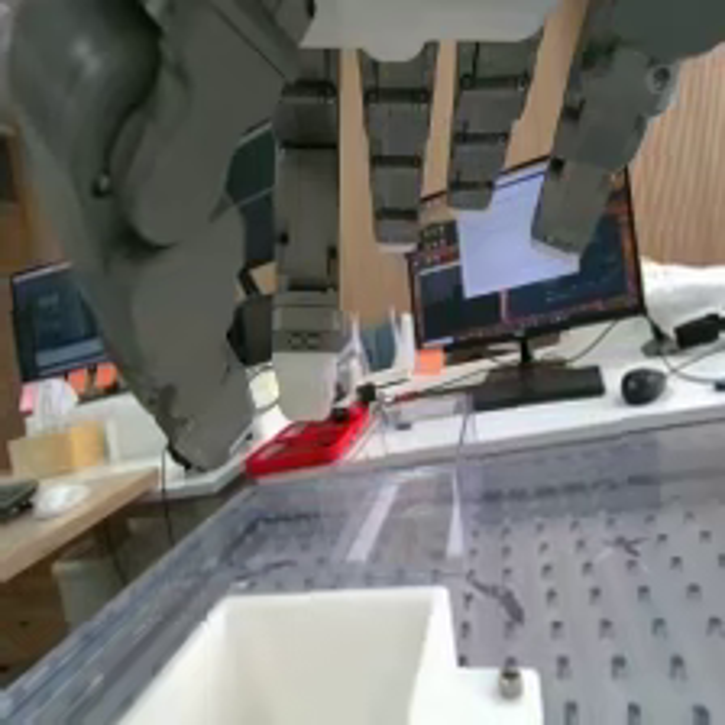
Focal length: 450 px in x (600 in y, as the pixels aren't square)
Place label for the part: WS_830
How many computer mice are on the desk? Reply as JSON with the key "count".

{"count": 1}

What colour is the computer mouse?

The computer mouse is black.

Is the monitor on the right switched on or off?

It is switched on.

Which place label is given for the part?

WS_830

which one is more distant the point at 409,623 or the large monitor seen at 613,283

The large monitor seen at 613,283

